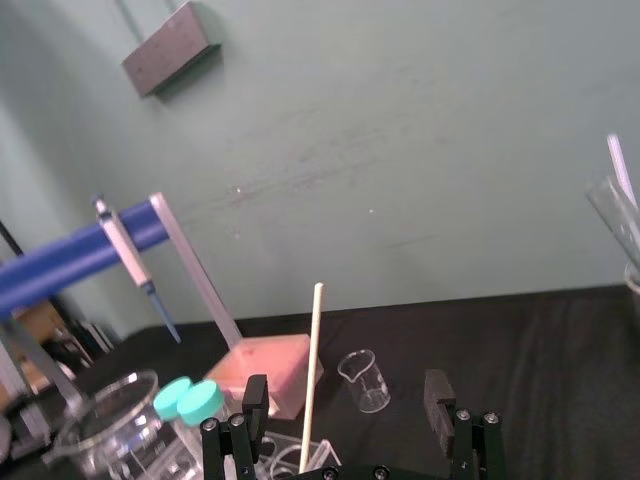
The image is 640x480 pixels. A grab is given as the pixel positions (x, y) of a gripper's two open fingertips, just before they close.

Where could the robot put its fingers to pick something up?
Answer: [[340, 399], [393, 372]]

